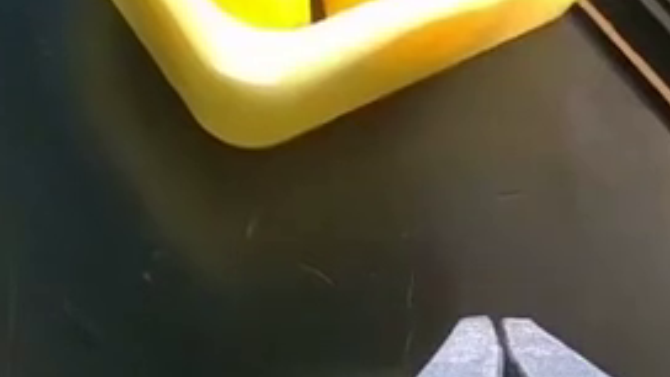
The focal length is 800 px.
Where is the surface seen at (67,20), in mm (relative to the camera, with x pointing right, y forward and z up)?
(-87, 278, 55)

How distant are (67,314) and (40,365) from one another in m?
0.016

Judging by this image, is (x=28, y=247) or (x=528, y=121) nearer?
(x=28, y=247)

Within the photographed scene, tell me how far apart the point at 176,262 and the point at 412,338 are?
7.4cm

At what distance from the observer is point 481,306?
25.5 centimetres

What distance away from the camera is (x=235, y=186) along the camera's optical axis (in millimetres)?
260

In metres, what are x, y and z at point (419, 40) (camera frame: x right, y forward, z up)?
(0.027, 0.248, 0.045)

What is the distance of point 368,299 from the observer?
249 millimetres

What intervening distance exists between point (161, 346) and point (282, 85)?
80 mm

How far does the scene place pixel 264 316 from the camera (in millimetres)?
240

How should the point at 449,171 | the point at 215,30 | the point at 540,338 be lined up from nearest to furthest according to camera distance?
the point at 540,338 < the point at 215,30 < the point at 449,171

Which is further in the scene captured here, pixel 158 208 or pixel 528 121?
pixel 528 121

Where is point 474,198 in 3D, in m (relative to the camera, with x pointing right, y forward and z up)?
(0.049, 0.276, -0.003)

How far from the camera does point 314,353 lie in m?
0.237

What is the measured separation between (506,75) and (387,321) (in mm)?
116

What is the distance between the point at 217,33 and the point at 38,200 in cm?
7.7

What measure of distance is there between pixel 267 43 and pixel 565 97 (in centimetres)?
14.4

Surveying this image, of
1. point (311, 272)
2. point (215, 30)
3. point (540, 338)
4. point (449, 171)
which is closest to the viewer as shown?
point (540, 338)

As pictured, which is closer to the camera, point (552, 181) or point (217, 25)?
point (217, 25)

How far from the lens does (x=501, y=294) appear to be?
10.20 inches

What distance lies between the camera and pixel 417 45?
24.9 cm

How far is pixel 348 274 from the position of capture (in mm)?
252

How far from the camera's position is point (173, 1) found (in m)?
0.219
